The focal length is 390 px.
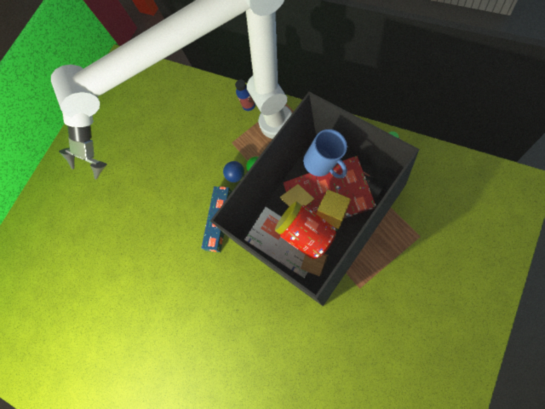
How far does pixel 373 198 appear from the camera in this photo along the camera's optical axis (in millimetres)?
1033

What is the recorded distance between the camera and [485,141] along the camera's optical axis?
148.6 centimetres

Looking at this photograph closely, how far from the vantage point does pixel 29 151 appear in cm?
128.3

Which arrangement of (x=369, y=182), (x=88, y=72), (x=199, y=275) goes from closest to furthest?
(x=88, y=72) < (x=369, y=182) < (x=199, y=275)

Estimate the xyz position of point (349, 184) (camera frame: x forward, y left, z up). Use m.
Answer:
(1.009, -0.198, 0.051)

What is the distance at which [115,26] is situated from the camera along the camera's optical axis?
248.6 centimetres

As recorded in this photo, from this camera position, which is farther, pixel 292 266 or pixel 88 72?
pixel 292 266

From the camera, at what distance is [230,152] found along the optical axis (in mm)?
1212

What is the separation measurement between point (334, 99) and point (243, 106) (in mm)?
580

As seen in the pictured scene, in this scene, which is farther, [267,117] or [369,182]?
[267,117]

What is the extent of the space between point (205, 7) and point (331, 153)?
0.46m

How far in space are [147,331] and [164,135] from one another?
60.4 cm

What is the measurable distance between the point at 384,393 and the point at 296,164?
63.5 cm

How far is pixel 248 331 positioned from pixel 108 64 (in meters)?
0.72

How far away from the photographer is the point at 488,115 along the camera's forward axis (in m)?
1.34

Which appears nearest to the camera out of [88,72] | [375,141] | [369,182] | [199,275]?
[88,72]

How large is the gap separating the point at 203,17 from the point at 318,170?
430 millimetres

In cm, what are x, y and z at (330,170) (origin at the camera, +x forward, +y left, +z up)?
(98.7, -14.6, 8.4)

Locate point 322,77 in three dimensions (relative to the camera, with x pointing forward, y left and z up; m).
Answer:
(1.562, -0.198, 0.502)

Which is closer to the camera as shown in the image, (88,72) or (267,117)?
(88,72)

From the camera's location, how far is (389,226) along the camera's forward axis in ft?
3.45

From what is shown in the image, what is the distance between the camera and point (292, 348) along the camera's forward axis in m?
1.00

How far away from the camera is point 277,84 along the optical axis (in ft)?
3.33
